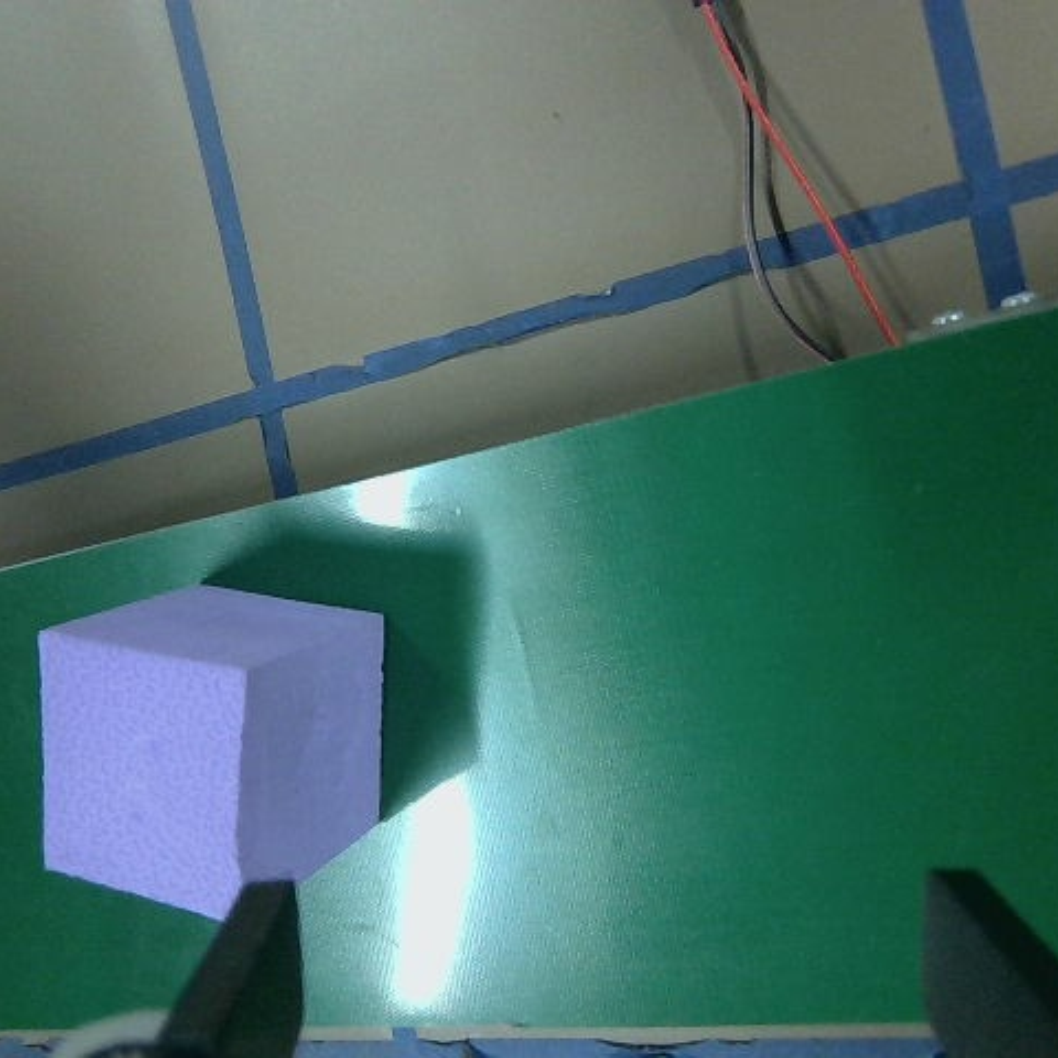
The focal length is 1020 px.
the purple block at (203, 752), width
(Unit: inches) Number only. 3.3
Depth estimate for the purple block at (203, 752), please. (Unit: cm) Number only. 23.1
